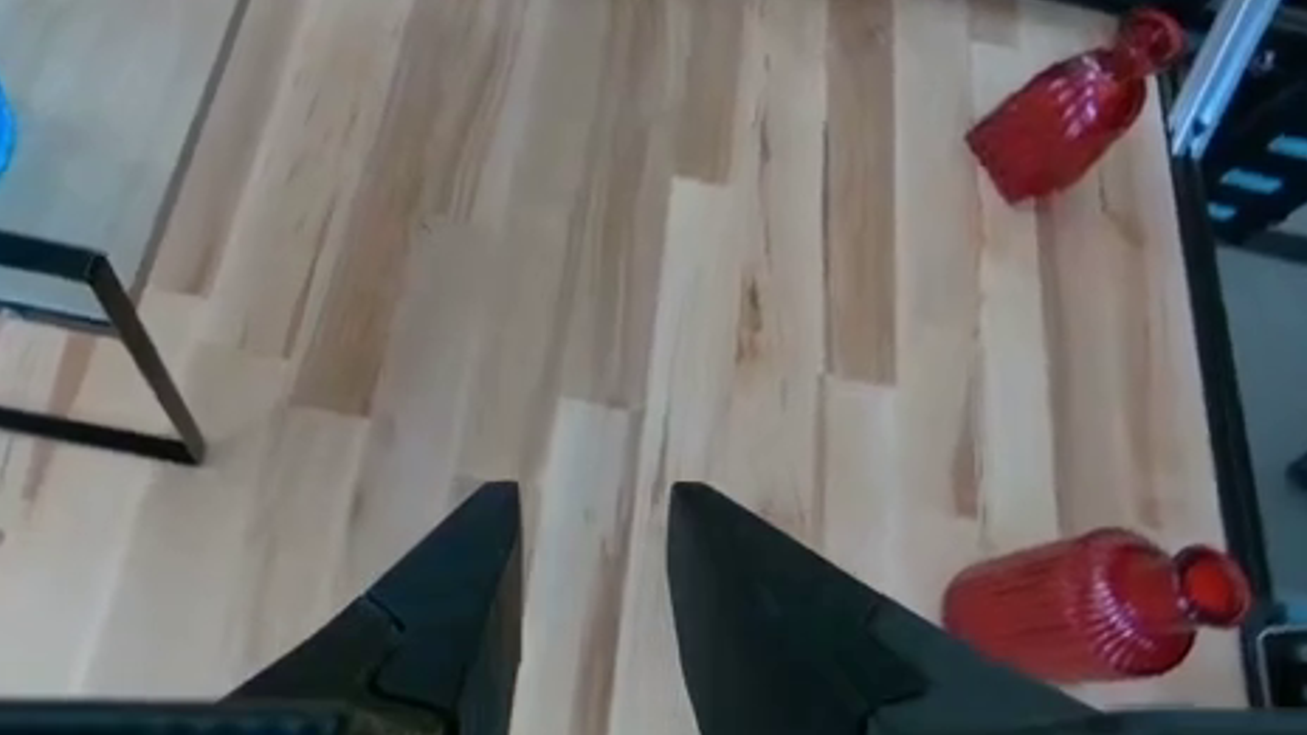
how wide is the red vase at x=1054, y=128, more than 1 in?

yes

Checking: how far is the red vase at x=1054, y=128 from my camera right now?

19.5 in.

